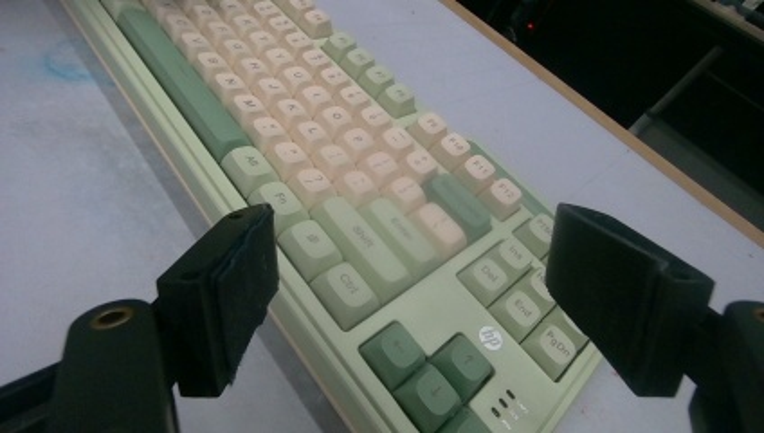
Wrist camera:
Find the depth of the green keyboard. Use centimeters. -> 16.0
